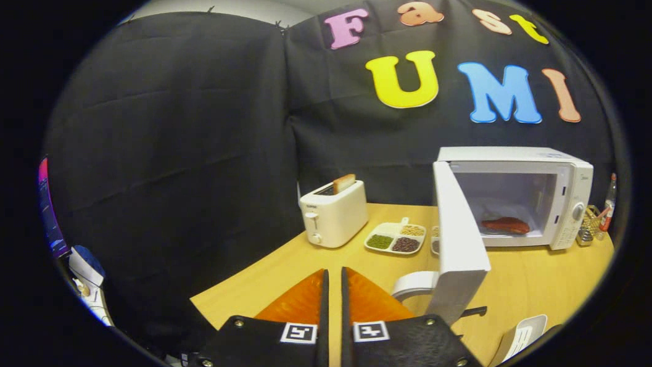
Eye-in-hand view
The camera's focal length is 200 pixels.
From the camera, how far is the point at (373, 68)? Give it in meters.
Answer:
0.745 meters
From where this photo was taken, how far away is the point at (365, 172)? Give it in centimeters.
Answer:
86.6 centimeters
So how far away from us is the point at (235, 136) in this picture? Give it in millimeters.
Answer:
740 millimeters
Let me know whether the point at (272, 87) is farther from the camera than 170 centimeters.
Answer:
No
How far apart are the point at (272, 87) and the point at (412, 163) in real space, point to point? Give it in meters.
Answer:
0.746 meters
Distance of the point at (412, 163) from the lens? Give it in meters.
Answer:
0.761 meters
